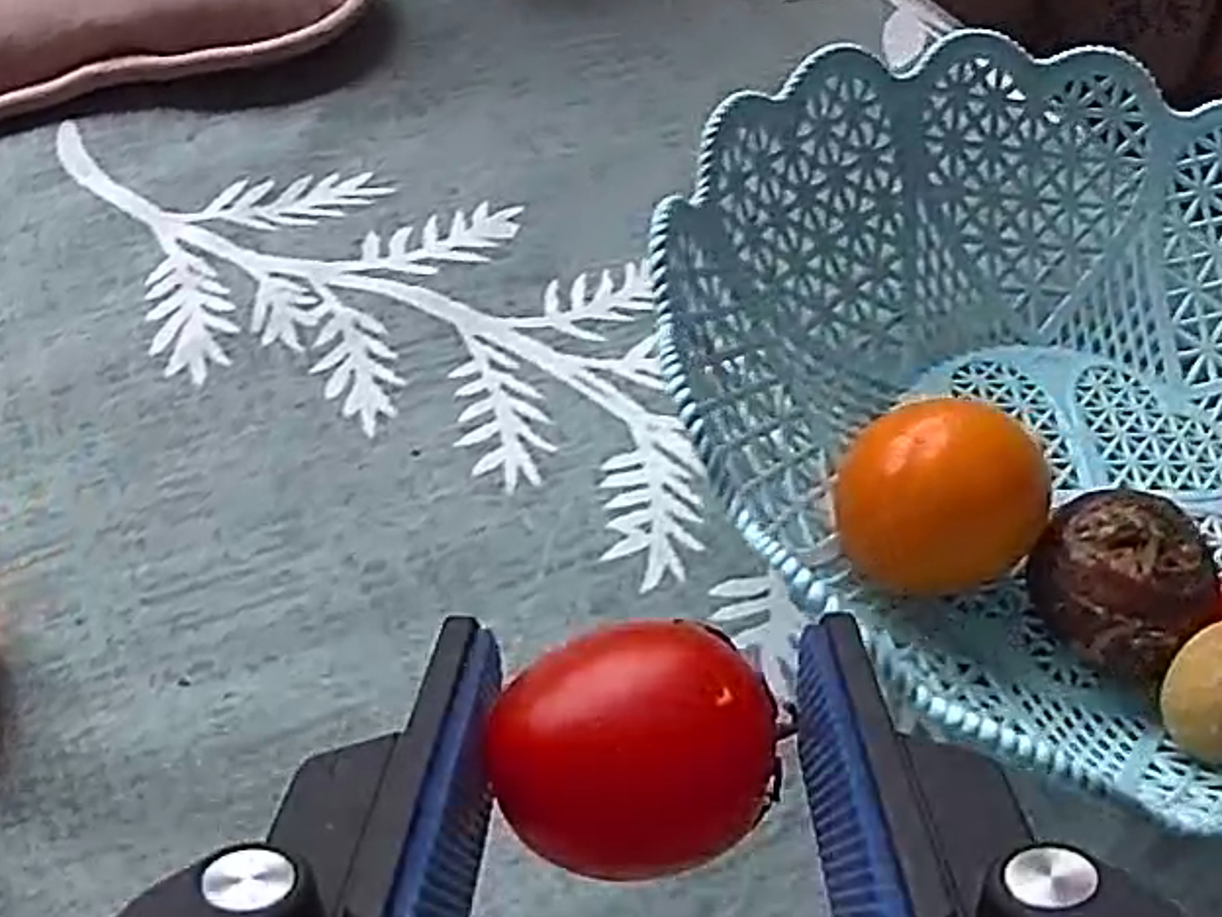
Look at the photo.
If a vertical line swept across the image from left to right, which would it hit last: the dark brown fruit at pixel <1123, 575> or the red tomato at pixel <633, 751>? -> The dark brown fruit.
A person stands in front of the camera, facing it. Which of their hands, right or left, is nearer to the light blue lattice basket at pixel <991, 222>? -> Left.
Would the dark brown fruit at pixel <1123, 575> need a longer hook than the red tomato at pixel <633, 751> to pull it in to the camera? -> Yes.
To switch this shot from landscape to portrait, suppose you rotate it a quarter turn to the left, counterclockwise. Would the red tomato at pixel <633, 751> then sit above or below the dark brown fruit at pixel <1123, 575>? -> Below.
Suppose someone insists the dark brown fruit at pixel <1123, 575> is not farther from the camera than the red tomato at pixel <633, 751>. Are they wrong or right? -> Wrong.
